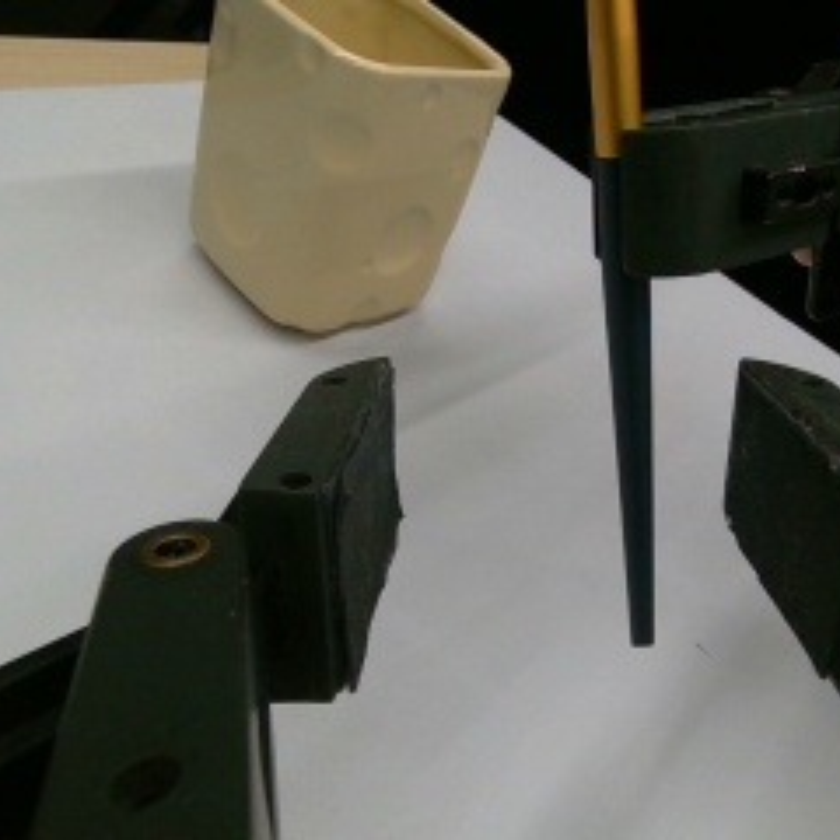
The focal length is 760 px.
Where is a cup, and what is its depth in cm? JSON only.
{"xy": [358, 85], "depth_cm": 22.6}
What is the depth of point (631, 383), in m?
0.14
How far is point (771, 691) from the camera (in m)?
0.25
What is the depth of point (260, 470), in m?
0.08
